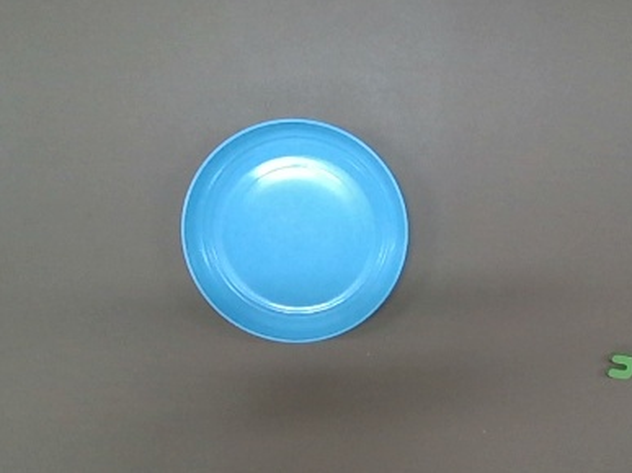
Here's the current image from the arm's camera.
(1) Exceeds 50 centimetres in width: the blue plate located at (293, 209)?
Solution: no
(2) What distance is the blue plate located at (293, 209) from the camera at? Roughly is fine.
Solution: 23 inches
